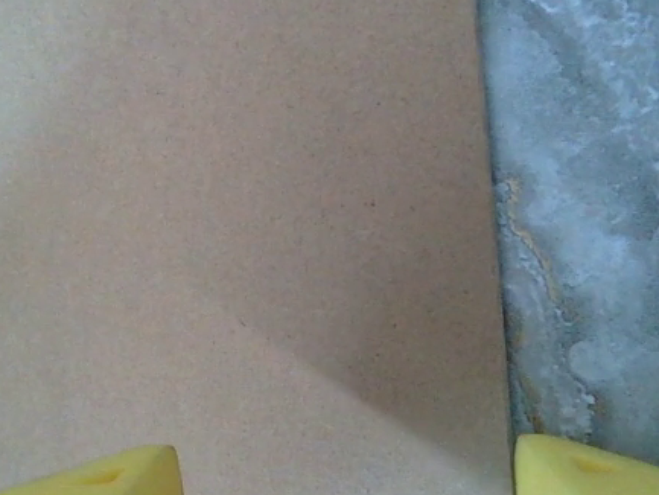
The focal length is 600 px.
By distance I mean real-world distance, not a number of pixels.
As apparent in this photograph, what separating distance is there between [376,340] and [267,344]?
0.025 m

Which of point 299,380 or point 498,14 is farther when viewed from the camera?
point 299,380

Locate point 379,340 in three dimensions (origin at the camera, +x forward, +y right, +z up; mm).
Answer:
(107, 9, -17)

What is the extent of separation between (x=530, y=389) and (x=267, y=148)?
0.066m

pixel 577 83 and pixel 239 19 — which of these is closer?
pixel 577 83

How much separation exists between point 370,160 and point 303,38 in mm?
27

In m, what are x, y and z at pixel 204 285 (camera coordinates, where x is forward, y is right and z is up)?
(0.130, -0.027, -0.008)

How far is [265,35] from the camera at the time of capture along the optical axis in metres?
0.116

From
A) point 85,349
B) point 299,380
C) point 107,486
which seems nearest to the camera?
point 107,486

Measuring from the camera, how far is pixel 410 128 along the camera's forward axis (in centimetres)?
10.1

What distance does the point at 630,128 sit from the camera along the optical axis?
0.083 metres

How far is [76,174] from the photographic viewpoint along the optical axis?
15.1 centimetres

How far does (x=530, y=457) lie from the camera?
0.084 meters

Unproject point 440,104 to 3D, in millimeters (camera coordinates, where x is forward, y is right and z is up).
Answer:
(98, 18, 24)

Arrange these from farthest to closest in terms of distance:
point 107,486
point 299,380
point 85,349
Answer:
point 85,349
point 299,380
point 107,486

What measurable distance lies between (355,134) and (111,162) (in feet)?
0.221

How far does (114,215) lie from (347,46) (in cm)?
7.3

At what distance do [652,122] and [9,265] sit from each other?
16.4cm

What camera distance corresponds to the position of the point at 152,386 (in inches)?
5.54

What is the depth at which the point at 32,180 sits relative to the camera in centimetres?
16.1

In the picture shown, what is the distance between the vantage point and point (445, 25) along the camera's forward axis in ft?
0.318

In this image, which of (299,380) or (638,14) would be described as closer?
(638,14)

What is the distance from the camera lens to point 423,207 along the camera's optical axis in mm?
101
